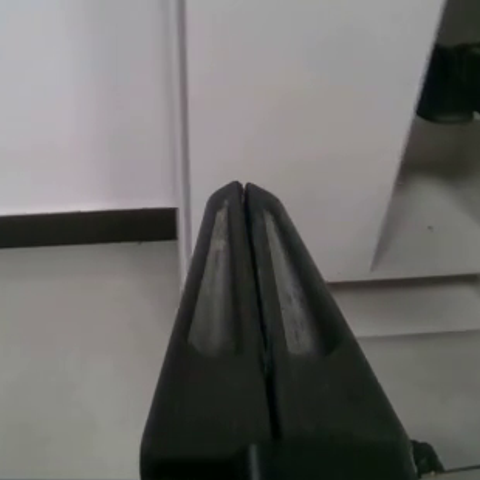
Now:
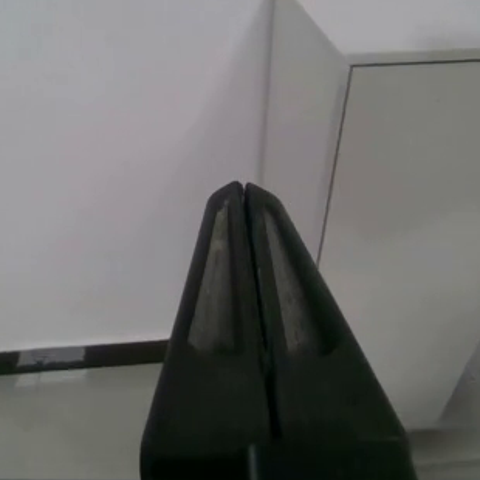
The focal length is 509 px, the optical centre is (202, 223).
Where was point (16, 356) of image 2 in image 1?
out of view
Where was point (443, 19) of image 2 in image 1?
out of view
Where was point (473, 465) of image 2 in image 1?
[420, 340]
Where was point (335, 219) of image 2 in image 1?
out of view
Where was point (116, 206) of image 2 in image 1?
[4, 16]
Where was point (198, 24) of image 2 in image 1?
out of view
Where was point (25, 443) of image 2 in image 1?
out of view
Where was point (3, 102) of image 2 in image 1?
out of view
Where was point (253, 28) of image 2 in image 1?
out of view
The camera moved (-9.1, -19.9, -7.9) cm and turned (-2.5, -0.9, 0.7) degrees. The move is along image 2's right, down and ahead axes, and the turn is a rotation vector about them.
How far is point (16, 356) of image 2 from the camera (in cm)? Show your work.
Match in image 1: out of view, so can't triangulate
Estimated depth ~ 70.0 cm
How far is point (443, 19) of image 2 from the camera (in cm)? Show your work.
Match in image 1: out of view, so can't triangulate
Estimated depth ~ 32.0 cm
